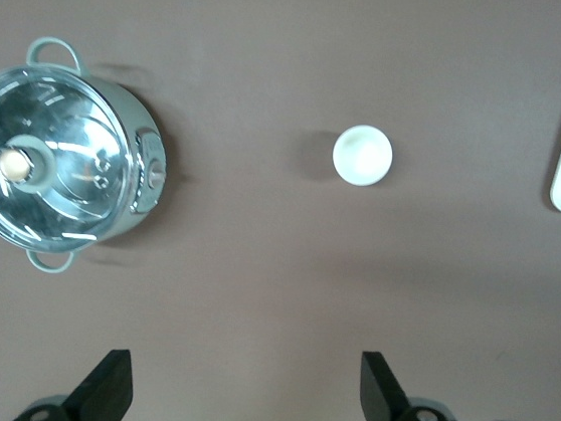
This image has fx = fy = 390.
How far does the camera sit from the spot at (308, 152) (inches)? That's 24 inches.
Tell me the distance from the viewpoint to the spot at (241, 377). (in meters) Depth: 0.68 meters.
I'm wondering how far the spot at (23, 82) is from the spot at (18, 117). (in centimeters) The distance is about 6 centimeters.
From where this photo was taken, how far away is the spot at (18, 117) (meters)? That's 0.52 meters.
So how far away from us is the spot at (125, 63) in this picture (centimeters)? About 60 centimeters from the camera.
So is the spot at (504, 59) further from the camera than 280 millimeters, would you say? yes
